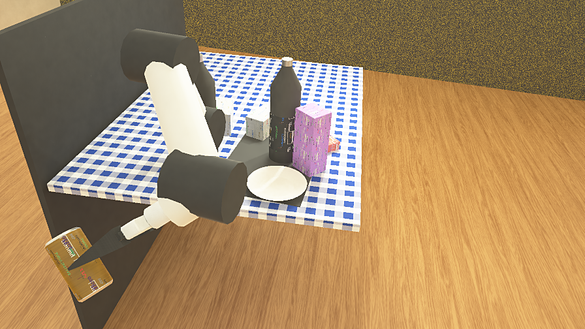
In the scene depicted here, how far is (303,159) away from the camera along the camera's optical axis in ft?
4.131

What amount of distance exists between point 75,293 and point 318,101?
3.804 feet

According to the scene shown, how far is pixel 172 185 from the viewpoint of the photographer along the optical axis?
2.367 ft

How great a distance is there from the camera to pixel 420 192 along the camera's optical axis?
2439 millimetres

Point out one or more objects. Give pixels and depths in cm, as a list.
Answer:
- plate (277, 183): 122.9 cm
- box (258, 123): 140.1 cm
- can (82, 275): 76.8 cm

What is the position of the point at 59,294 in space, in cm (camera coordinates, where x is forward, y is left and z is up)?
(174.2, 92.9, -51.6)

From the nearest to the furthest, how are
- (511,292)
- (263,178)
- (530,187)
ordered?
(263,178) → (511,292) → (530,187)

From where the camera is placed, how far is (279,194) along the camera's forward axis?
1184 mm

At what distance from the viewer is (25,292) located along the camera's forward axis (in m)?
1.739

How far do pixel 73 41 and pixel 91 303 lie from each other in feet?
2.875

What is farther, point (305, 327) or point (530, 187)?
point (530, 187)

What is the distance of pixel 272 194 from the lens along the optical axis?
3.888ft

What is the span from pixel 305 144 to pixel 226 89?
0.664m

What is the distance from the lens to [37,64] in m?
1.110

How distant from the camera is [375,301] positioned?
70.39 inches

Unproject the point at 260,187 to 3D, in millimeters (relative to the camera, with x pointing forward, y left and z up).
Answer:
(1210, 88, -62)

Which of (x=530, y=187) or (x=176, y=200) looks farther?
(x=530, y=187)

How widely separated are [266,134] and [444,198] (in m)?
1.375
